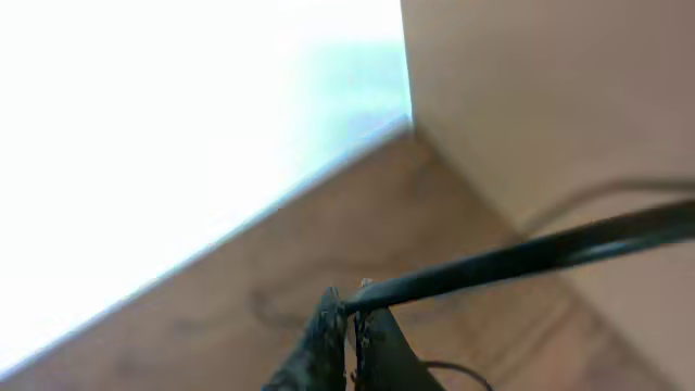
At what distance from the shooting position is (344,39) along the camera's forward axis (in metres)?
0.350

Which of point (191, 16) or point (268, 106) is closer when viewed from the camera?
point (191, 16)

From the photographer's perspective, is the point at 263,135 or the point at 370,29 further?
the point at 263,135

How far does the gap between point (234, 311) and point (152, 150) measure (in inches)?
8.06

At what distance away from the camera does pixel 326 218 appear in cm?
44.3

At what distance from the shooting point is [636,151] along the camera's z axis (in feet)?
0.662

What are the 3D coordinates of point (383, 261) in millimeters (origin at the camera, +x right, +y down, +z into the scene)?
(45, 77, 402)

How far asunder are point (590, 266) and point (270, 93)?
34.2 centimetres

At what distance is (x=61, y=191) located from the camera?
305 mm

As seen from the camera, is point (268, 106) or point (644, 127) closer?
point (644, 127)

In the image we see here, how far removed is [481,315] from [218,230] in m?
0.325

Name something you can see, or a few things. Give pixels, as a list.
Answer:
- black cord (521,259)

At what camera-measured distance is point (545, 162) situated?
283 millimetres

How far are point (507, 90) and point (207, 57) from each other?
242 millimetres

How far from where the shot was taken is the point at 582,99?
21.3 centimetres

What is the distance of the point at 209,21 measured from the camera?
272 mm

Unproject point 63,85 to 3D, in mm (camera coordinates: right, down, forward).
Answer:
(-202, -78, 250)

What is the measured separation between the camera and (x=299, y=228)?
17.52 inches
